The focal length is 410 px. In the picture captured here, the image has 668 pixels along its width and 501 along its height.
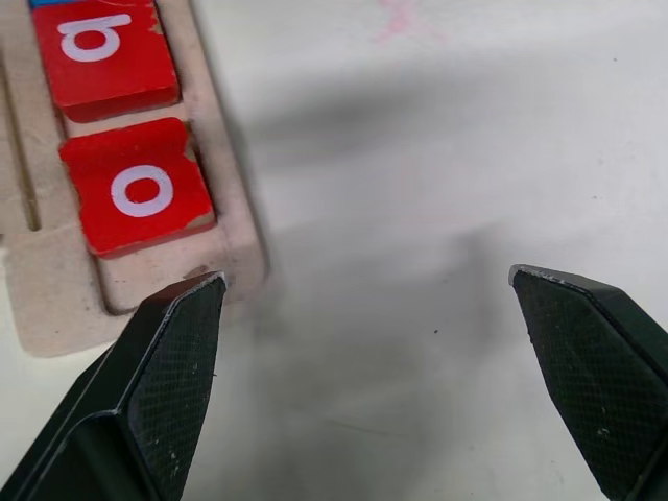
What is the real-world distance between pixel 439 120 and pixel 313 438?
0.404 ft

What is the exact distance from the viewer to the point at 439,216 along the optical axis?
0.150m

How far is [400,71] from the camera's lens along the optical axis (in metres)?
0.161

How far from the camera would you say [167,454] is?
66mm

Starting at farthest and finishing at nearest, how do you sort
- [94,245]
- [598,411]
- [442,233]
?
[442,233], [94,245], [598,411]

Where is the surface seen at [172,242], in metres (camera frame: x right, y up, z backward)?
(-0.047, 0.002, -0.126)

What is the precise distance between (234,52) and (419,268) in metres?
0.101

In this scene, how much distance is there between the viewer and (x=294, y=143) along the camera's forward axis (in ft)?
0.474

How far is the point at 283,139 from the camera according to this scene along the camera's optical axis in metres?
0.144

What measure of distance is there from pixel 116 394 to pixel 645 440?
7.9 cm

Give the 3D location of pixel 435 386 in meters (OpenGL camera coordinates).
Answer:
(0.035, -0.044, -0.134)

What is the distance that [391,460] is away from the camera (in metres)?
0.127

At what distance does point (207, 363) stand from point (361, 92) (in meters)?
0.115

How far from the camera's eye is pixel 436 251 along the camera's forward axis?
0.146 meters

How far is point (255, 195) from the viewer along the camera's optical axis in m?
0.137

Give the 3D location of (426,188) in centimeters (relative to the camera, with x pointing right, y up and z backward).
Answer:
(3.6, 2.3, -15.1)

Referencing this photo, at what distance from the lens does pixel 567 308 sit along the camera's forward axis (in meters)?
0.080

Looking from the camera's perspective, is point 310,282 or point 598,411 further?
point 310,282

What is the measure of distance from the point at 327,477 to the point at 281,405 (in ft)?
0.083

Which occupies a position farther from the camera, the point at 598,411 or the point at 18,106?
the point at 18,106

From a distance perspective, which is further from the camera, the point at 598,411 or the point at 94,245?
the point at 94,245

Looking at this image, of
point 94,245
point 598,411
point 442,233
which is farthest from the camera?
point 442,233

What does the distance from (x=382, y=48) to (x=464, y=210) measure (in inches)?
2.83
